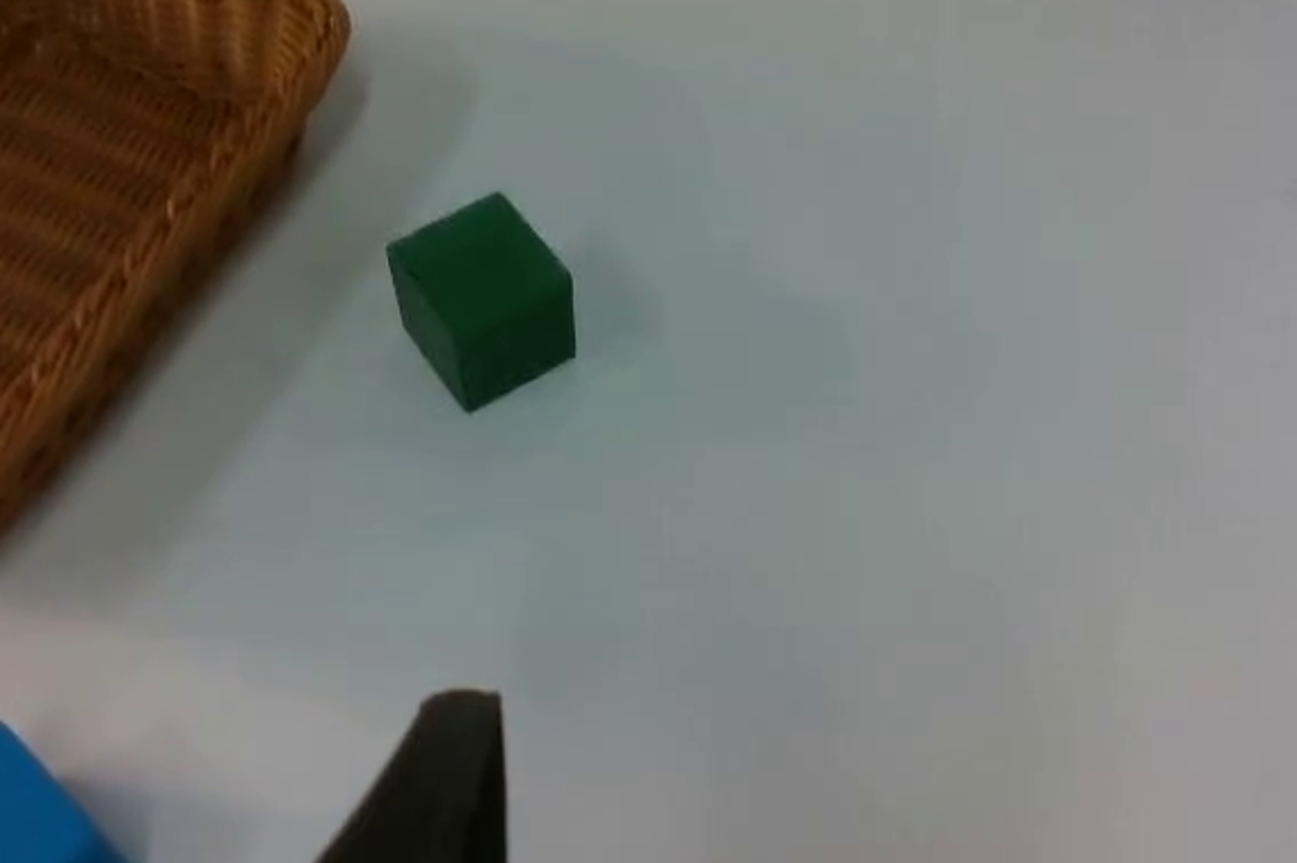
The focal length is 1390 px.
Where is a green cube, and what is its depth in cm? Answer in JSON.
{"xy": [482, 291], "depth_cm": 48.3}
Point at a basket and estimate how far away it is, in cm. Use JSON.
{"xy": [76, 85], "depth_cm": 60.2}
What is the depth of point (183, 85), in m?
0.60
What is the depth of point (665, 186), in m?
0.57
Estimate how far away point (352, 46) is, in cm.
62.6
